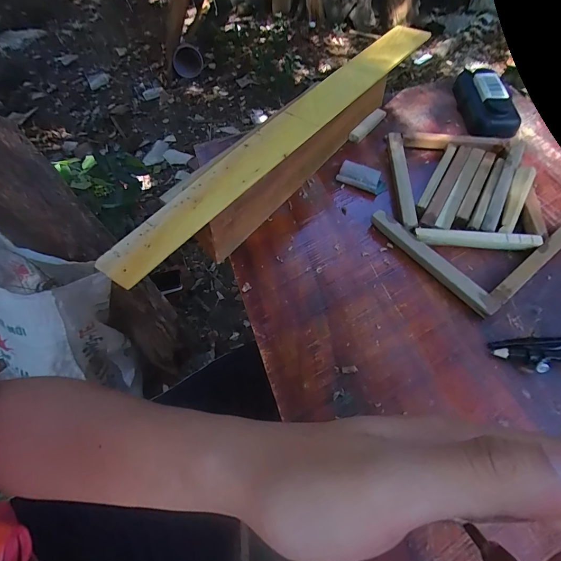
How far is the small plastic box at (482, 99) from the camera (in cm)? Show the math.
Edges: (486, 68), (486, 137)
Real span ≈ 7.8 cm
Span in pixels = 137 - 68 = 69 px
Focal length ≈ 340 px
Distance = focal length × real span / span in pixels = 340 × 7.8 / 69 = 38.4 cm
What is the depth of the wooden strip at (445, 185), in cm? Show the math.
Edges: (466, 146), (424, 225)
Real span ≈ 8.6 cm
Span in pixels = √((466 - 424)² + (225 - 146)²) = 89 px
Distance = focal length × real span / span in pixels = 340 × 8.6 / 89 = 32.9 cm
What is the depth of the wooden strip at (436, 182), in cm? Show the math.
Edges: (454, 144), (417, 212)
Real span ≈ 7.7 cm
Span in pixels = √((454 - 417)² + (212 - 144)²) = 77 px
Distance = focal length × real span / span in pixels = 340 × 7.7 / 77 = 34.0 cm
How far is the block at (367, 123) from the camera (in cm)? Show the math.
Edges: (350, 141), (383, 110)
Real span ≈ 5.3 cm
Span in pixels = √((383 - 350)² + (141 - 110)²) = 45 px
Distance = focal length × real span / span in pixels = 340 × 5.3 / 45 = 40.0 cm
